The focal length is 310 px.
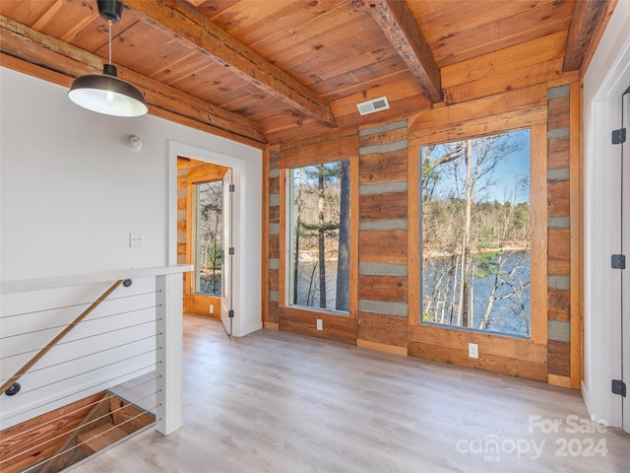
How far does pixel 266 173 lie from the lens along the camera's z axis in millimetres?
4363

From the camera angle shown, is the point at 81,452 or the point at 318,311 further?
the point at 318,311

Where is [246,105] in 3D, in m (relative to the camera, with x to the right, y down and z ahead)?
(-0.81, -1.54, 3.64)

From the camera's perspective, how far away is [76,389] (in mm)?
2484

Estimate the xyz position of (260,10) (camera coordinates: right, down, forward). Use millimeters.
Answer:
(-379, -1569, 2135)

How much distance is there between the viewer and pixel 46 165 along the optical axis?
7.57 feet

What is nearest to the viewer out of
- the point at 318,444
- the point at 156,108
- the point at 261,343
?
the point at 318,444

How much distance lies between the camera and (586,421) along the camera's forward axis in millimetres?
2096

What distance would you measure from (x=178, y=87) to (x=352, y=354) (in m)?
3.36

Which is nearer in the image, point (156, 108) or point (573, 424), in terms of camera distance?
point (573, 424)

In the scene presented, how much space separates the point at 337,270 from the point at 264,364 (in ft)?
4.67

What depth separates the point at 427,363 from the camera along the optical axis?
307cm

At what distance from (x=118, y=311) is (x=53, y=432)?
0.96 meters

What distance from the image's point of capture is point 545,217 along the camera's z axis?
2.60 metres

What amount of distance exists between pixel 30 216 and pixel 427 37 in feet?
11.0

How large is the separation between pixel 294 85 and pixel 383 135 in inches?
43.5

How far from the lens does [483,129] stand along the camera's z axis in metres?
2.88

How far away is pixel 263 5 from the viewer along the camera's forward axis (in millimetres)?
2100

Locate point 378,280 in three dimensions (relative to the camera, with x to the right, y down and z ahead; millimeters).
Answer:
(711, 490, 3441)

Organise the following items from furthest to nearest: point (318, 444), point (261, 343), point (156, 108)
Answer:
point (261, 343) → point (156, 108) → point (318, 444)

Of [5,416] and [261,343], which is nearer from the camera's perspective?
[5,416]

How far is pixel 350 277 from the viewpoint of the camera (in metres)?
3.66

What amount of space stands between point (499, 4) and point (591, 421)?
2942 millimetres
